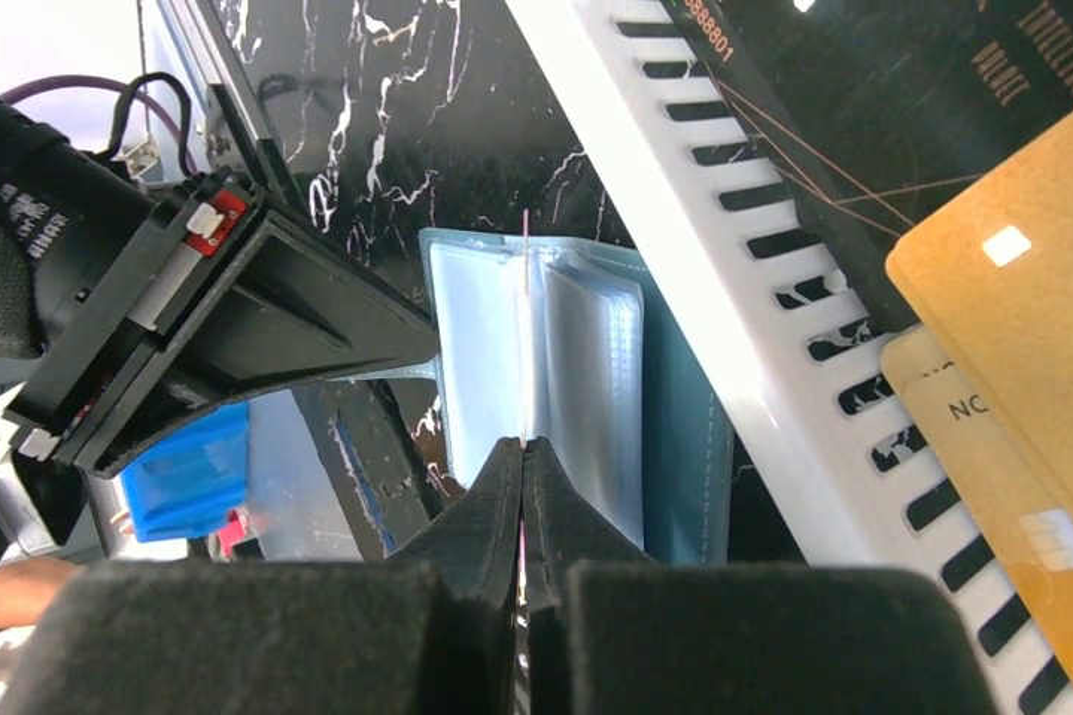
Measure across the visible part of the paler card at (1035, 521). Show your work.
Physical size ≈ 1.2 cm
Edges: (992, 552), (1060, 505)
Size in the image = √((1060 − 992)² + (552 − 505)²) = 83 px
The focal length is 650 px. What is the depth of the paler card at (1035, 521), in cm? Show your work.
Distance = focal length × physical size ÷ size in the image = 650 × 1.2 ÷ 83 = 9.4 cm
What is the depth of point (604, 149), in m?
0.110
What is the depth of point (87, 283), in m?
0.185
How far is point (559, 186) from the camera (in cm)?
18.3
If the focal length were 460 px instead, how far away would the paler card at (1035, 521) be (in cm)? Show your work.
Distance = focal length × physical size ÷ size in the image = 460 × 1.2 ÷ 83 = 6.7 cm
